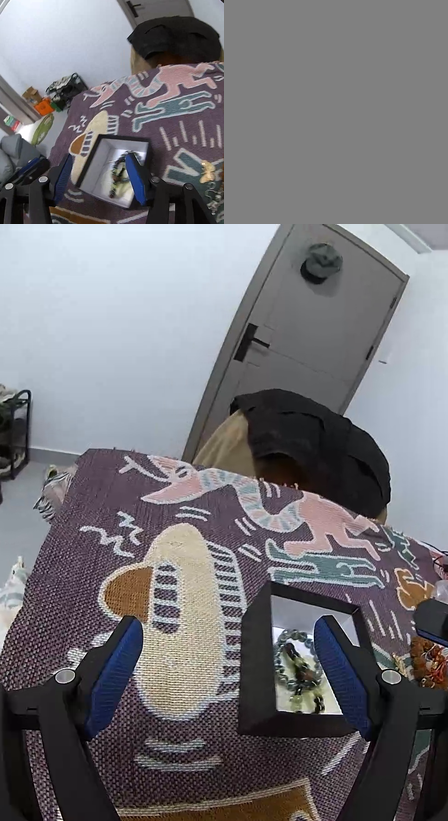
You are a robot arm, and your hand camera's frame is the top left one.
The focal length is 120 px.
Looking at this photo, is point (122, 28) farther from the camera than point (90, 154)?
Yep

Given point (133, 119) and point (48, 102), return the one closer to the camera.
Point (133, 119)

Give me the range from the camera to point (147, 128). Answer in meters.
Approx. 0.271 meters

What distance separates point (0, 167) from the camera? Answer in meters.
Approx. 0.799 meters

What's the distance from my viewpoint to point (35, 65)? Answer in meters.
Approx. 1.693 meters

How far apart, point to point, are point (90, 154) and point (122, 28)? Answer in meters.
Approx. 1.554 meters

